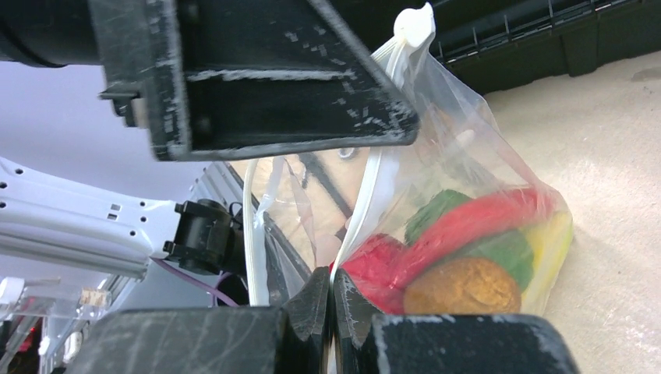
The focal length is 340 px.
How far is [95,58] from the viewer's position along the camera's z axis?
0.117 metres

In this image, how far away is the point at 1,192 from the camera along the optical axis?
0.313m

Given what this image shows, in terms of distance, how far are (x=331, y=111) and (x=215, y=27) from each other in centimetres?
4.2

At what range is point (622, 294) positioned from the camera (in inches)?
10.17

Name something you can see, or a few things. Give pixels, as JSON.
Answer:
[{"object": "zipper", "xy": [366, 211]}]

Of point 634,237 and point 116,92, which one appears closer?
point 116,92

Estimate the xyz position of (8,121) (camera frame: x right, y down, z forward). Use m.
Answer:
(-0.499, -0.106, 0.508)

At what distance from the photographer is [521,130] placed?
0.352 meters

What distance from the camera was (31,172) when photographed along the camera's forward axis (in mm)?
332

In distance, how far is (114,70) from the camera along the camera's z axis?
0.319 ft

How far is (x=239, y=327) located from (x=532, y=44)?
358 mm

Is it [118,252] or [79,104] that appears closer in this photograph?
[79,104]

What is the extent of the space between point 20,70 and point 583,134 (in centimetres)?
72.5

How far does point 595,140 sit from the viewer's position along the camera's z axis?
0.308 meters

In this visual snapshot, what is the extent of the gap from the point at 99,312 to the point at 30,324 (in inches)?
28.37

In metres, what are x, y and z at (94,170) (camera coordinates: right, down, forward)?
(-0.439, -0.038, 0.608)

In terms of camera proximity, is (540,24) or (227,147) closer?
(227,147)

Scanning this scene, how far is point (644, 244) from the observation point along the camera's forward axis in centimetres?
26.1
